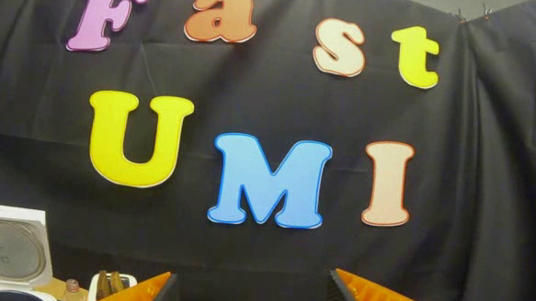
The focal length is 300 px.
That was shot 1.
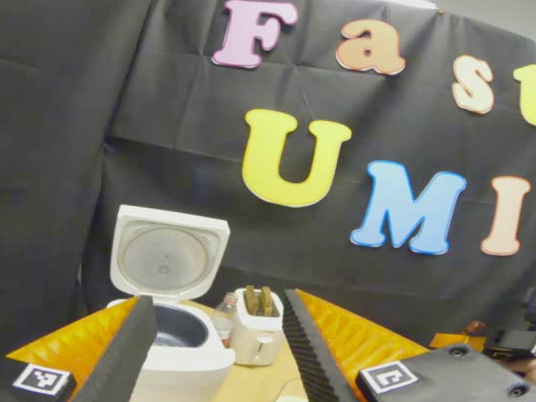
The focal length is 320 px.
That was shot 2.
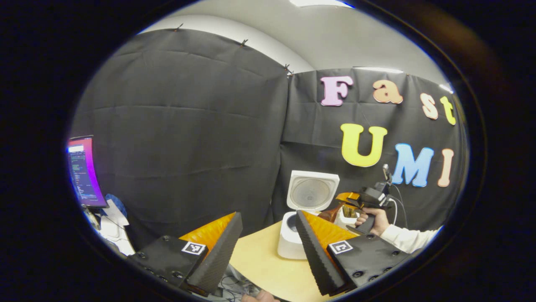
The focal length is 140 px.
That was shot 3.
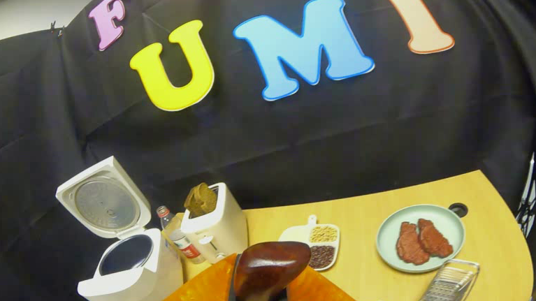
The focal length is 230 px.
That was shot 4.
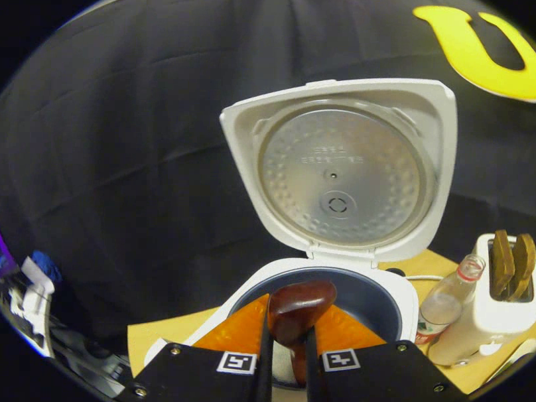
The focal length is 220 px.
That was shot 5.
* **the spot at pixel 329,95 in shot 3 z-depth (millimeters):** 1004
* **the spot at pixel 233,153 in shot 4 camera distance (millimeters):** 742
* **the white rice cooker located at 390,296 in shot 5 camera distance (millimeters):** 179
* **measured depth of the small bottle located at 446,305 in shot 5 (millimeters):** 145
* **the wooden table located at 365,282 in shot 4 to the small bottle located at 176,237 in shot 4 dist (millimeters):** 457
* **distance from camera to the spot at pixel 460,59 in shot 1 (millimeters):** 940
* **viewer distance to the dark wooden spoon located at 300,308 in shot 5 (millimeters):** 81
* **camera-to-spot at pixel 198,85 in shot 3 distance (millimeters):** 636
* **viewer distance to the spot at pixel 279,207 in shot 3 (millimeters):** 1202
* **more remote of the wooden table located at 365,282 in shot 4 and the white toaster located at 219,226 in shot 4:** white toaster
